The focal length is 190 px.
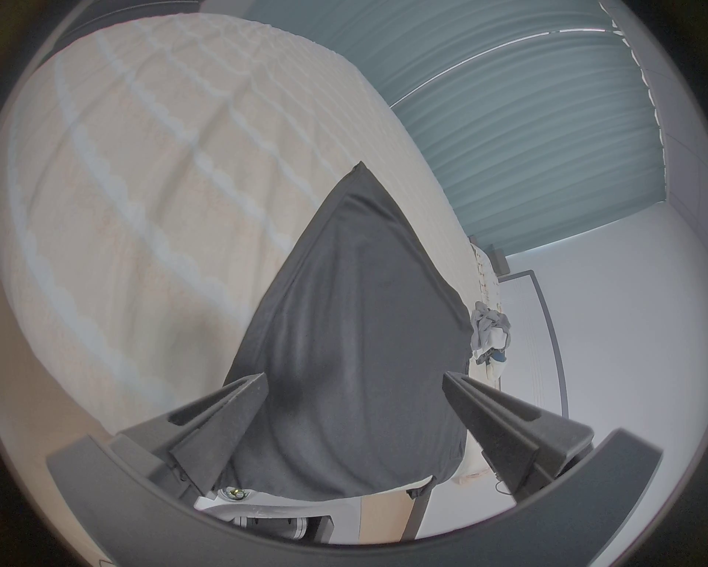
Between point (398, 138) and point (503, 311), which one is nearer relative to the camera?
point (398, 138)

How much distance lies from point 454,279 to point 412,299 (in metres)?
0.375

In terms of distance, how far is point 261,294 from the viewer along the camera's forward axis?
5.58 inches

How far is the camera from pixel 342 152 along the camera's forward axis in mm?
289

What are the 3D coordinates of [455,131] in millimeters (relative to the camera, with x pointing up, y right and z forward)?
(1098, 732, 1048)

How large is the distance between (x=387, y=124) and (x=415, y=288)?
0.682 m

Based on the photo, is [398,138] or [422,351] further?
[398,138]

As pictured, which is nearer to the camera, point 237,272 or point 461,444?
point 237,272

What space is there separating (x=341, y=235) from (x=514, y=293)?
1.745 metres

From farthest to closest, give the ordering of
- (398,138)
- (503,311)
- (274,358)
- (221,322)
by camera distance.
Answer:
(503,311)
(398,138)
(274,358)
(221,322)

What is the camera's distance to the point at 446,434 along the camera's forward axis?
0.315 meters

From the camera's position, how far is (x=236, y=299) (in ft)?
0.413

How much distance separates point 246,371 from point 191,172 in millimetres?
161

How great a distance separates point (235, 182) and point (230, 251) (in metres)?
0.067

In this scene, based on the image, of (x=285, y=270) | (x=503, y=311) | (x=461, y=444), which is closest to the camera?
(x=285, y=270)

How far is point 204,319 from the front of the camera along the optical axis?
106mm

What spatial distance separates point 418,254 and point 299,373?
0.318m

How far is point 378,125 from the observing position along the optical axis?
506mm

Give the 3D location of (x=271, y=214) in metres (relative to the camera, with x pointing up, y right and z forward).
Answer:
(0.064, -0.076, 0.164)

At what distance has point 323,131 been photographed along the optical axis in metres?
0.265

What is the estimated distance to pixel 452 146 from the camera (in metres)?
1.140

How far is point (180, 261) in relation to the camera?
3.95 inches

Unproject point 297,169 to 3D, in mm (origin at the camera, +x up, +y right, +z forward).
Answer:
(135, -66, 201)
